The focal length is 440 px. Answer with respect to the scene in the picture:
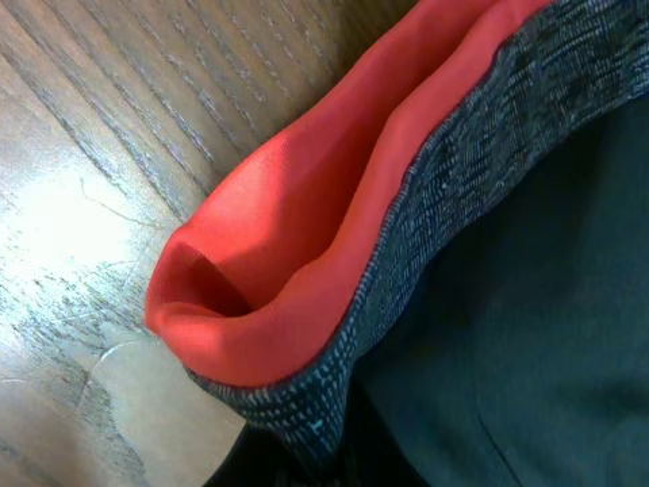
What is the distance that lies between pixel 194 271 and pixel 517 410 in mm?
120

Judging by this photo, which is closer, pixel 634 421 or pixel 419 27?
pixel 419 27

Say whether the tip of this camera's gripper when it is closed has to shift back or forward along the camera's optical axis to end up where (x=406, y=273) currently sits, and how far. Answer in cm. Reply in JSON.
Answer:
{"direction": "forward", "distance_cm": 2.8}

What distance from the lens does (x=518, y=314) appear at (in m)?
0.142

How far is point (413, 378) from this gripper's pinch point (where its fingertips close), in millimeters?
57

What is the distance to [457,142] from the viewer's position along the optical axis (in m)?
0.111

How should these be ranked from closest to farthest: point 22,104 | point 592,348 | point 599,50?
point 22,104 → point 599,50 → point 592,348

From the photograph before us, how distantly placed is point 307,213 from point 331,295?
0.033 metres

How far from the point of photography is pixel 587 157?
5.24 inches

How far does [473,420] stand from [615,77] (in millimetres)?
115

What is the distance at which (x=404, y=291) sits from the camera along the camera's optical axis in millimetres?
128

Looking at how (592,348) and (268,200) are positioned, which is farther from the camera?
(592,348)

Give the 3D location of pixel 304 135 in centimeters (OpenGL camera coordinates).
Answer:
(-0.5, 2.6, -10.6)

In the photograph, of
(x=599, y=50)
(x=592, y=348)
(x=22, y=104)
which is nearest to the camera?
(x=22, y=104)

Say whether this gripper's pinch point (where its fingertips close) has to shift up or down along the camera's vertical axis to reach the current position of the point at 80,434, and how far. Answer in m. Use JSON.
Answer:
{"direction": "down", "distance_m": 0.023}

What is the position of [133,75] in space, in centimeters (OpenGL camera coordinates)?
(-4.7, 4.1, -10.6)

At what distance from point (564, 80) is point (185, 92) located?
103 millimetres

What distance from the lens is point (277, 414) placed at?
6.6 cm

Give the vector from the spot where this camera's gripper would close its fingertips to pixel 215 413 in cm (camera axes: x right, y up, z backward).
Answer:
(-3.1, -1.9, -4.0)

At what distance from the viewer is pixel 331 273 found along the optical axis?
0.279ft

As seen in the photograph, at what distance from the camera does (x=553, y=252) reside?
0.139 metres

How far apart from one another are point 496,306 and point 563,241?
0.029 meters

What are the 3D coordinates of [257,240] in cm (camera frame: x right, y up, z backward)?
(-1.7, 0.1, -10.9)

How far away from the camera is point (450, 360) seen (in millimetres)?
142

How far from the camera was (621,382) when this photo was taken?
0.160 metres

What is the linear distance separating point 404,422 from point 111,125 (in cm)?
12.5
